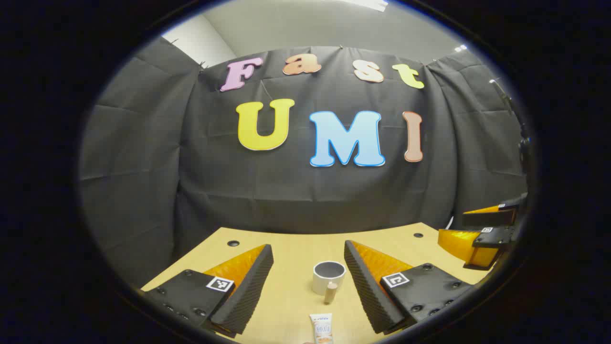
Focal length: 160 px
the point at (305,220) depth (meters) = 0.670
the table at (296,249) distance from lens (meters) = 0.548
the point at (338,107) / the table at (296,249) distance (meters) = 0.736
camera-to-point at (247,210) distance (meters) = 0.678
range to the point at (323,145) (meters) = 0.662
